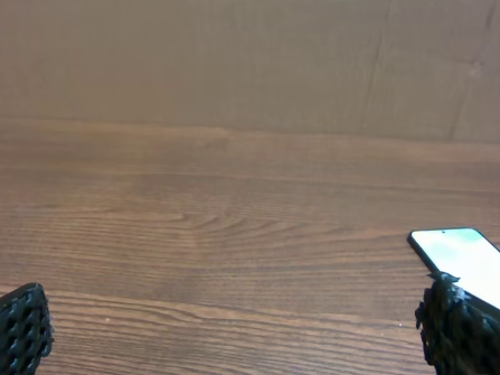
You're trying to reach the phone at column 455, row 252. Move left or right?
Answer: Right.
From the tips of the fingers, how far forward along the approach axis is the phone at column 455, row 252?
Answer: 0.205 m.
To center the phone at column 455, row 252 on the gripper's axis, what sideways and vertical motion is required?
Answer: 0.220 m to the right and 0.146 m down.
